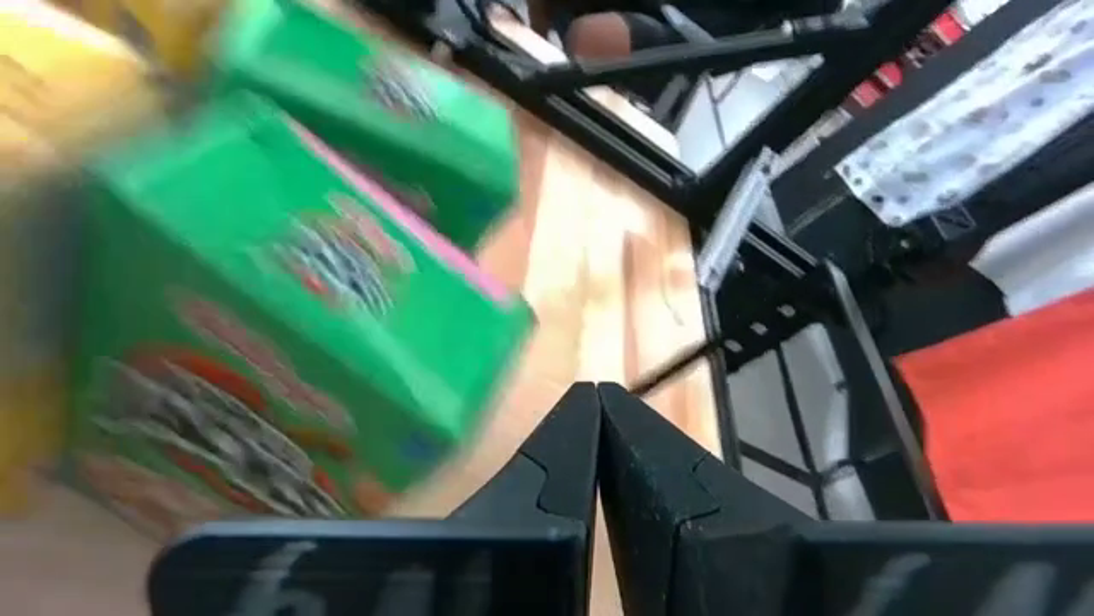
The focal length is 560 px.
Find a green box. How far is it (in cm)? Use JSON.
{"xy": [301, 336], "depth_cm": 9.1}
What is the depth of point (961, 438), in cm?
187.6
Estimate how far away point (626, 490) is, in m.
0.079
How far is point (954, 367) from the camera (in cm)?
196.0
